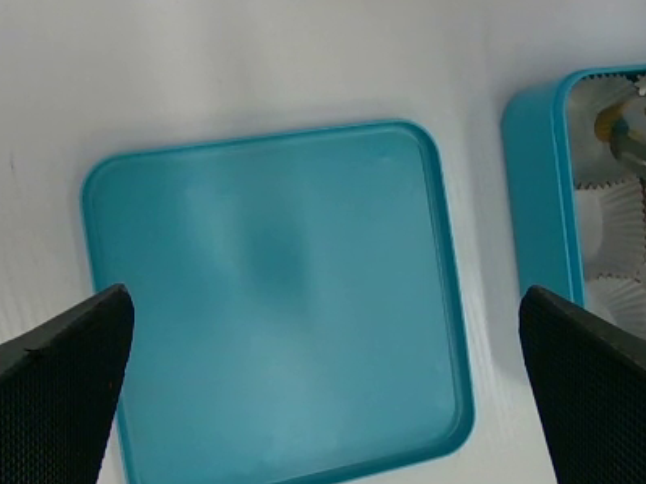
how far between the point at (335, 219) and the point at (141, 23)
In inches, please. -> 5.5 inches
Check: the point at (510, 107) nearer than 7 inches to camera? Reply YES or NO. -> NO
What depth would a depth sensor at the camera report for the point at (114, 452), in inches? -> 12.6 inches
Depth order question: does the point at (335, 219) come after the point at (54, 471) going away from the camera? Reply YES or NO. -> YES
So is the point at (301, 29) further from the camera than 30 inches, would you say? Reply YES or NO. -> NO
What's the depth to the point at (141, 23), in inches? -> 12.5 inches
